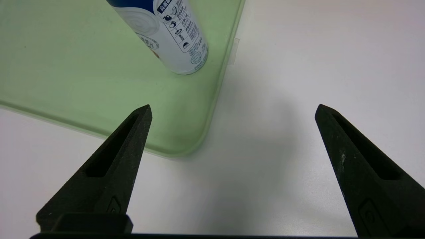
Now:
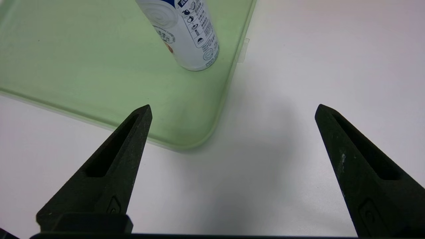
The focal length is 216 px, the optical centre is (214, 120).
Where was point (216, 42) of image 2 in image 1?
[204, 45]
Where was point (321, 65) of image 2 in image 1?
[313, 65]
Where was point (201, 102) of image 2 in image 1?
[191, 107]
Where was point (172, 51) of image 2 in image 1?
[158, 57]
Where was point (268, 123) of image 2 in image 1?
[260, 128]
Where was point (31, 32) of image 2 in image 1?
[17, 38]
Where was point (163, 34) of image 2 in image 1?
[146, 41]
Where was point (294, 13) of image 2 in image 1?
[284, 10]
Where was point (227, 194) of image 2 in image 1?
[220, 201]
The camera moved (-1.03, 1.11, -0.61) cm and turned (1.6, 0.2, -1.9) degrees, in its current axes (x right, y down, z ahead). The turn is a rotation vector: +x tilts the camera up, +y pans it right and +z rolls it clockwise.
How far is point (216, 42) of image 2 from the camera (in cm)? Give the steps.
Match in image 1: (204, 45)
Lens distortion: small
Corrected for the turn = (204, 45) rotated by (-1.6, -0.2, 1.9) degrees = (206, 51)
Disparity in x = 206 − 216 = -10 px
Pixels from centre = 206 − 214 = -8 px
Depth = (focal length × move right − pixels from centre × move ahead) / disparity = (216 × (-1.03) − (-8) × (-0.61)) / (-10) = (-222.48 − 4.88) / (-10) = -227.36 / (-10) = 22.7 cm
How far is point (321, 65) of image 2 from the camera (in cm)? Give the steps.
Match in image 1: (313, 65)
Lens distortion: small
Corrected for the turn = (313, 65) rotated by (-1.6, -0.2, 1.9) degrees = (313, 75)
Disparity in y = 75 − 65 = 10 px
Pixels from centre = 75 − 120 = -45 px
Depth = (focal length × move down − pixels from centre × move ahead) / disparity = (216 × 1.11 − (-45) × (-0.61)) / 10 = (239.76 − 27.45) / 10 = 212.31 / 10 = 21.2 cm
